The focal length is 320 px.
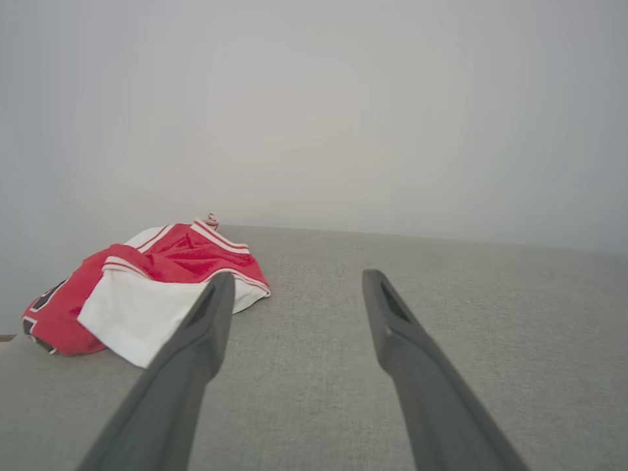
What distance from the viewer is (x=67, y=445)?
220mm

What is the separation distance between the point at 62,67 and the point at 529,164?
0.839 meters

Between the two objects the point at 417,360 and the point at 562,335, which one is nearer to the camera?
the point at 417,360

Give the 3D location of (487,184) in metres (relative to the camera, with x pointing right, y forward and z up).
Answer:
(0.316, 0.593, 0.093)

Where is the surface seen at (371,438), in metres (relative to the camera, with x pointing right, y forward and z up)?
(0.039, 0.221, -0.138)

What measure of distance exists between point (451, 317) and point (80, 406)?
32.8 cm

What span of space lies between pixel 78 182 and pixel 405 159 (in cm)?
64.4

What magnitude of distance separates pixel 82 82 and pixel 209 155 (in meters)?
0.249

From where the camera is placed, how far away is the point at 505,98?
1.724ft

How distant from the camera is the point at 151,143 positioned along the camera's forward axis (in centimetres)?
58.8

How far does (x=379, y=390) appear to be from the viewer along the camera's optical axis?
24.8 cm

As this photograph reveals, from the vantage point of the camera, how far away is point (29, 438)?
22.5 cm

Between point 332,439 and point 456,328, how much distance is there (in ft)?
0.501

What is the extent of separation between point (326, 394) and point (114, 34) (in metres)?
0.616

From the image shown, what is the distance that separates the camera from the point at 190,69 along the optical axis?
522 mm

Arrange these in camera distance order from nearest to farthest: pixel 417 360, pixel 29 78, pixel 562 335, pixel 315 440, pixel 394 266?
pixel 417 360
pixel 315 440
pixel 562 335
pixel 394 266
pixel 29 78

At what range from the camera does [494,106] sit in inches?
20.97

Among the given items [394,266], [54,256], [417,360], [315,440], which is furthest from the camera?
[54,256]

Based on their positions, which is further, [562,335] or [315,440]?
[562,335]

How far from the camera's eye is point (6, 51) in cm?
51.2

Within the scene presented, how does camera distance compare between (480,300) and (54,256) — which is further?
(54,256)

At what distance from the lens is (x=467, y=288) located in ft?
1.168

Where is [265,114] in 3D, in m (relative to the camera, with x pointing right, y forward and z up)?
(-0.085, 0.553, 0.210)
